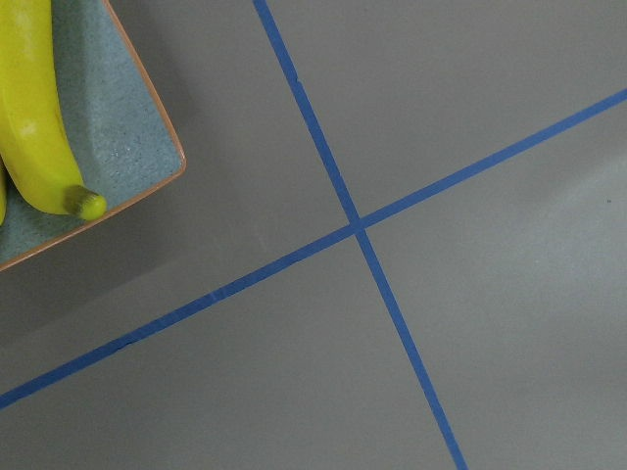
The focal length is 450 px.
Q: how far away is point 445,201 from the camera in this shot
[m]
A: 0.417 metres.
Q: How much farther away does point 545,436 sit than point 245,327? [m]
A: 0.074 metres.
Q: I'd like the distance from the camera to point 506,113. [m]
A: 0.422 metres.
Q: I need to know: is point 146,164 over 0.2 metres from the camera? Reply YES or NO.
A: YES.
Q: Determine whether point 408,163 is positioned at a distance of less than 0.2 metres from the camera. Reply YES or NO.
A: NO.
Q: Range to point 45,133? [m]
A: 0.277 metres.
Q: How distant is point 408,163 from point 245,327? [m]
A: 0.203 metres.
